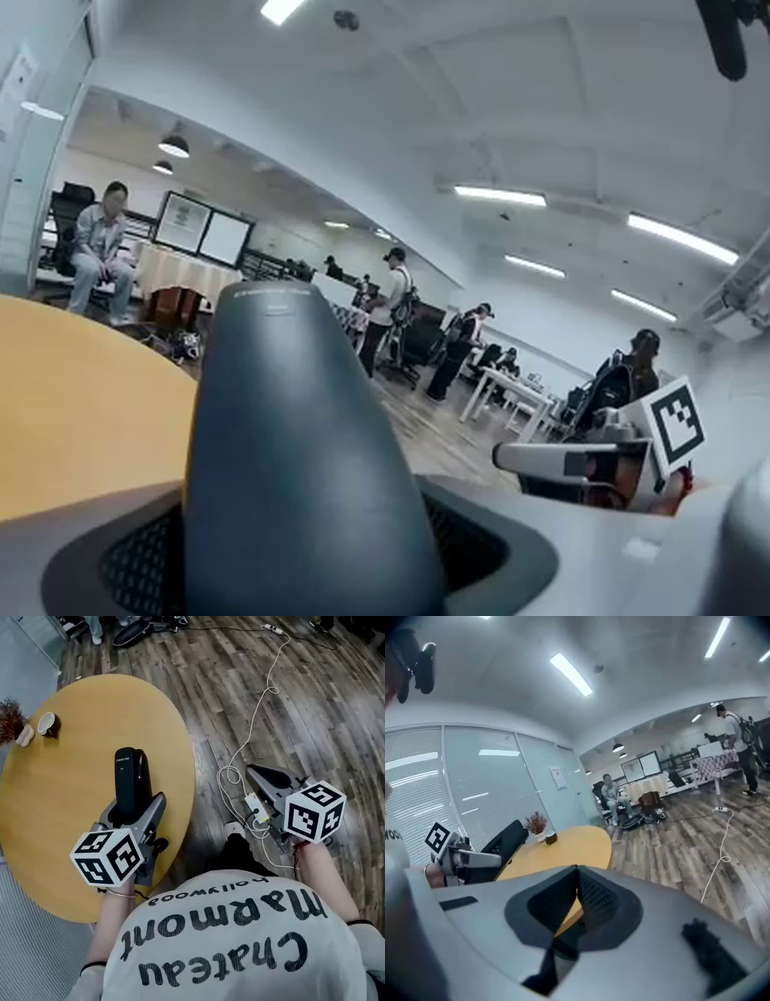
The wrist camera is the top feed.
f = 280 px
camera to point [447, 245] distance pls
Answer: About 5.41m.
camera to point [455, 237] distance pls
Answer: About 5.52m.
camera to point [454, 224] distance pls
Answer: About 5.39m.
